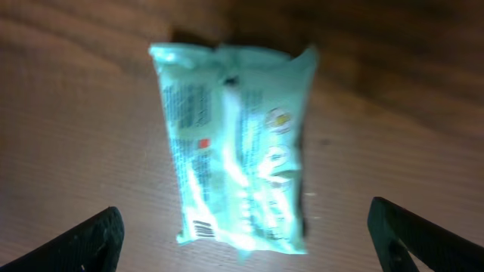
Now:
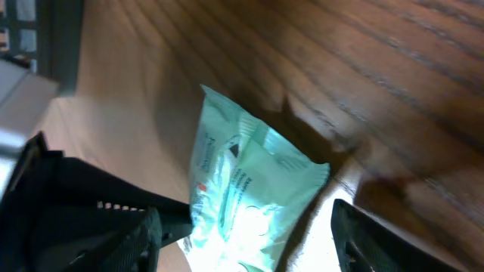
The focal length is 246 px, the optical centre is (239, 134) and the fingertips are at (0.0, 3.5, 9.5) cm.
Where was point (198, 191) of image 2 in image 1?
[198, 152]
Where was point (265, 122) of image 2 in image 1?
[232, 47]
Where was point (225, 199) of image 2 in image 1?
[240, 130]
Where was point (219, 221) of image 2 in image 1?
[238, 161]
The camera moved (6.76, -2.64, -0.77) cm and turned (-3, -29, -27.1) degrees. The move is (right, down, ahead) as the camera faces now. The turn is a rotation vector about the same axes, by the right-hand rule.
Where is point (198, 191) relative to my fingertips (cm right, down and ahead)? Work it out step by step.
In image 1: (198, 152)
Lens distortion: small
Corrected for the turn = (198, 152) rotated by (3, 29, 27.1) degrees = (320, 149)
Shift in x = 320 - 198 = 122 px
Pixels from centre = 320 - 239 = 81 px
Depth = (focal length · move right - pixels from centre · move ahead) / shift = (246 · 6.76 - 81 · (-0.77)) / 122 = (1662.96 - (-62.37)) / 122 = 1725.33 / 122 = 14.1 cm
Right of the camera = (x - centre x) · depth / focal length = (198 - 239) · 14.1 / 246 = -2.4 cm
Down from the camera = (y - centre y) · depth / focal length = (191 - 134) · 14.1 / 246 = 3.3 cm
From the fingertips = (right, down, depth) - fingertips = (-2.4, 3.3, 14.1) - (0.0, 3.5, 9.5) = (-2.4, -0.2, 4.6) cm
Between the fingers? no
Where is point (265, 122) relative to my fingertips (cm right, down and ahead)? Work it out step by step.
In image 1: (232, 47)
Lens distortion: small
Corrected for the turn = (232, 47) rotated by (3, 29, 27.1) degrees = (418, 57)
Shift in x = 418 - 265 = 153 px
Pixels from centre = 418 - 239 = 179 px
Depth = (focal length · move right - pixels from centre · move ahead) / shift = (246 · 6.76 - 179 · (-0.77)) / 153 = (1662.96 - (-137.83)) / 153 = 1800.79 / 153 = 11.8 cm
Right of the camera = (x - centre x) · depth / focal length = (265 - 239) · 11.8 / 246 = 1.2 cm
Down from the camera = (y - centre y) · depth / focal length = (122 - 134) · 11.8 / 246 = -0.6 cm
From the fingertips = (right, down, depth) - fingertips = (1.2, -0.6, 11.8) - (0.0, 3.5, 9.5) = (1.2, -4.1, 2.3) cm
Between the fingers? no
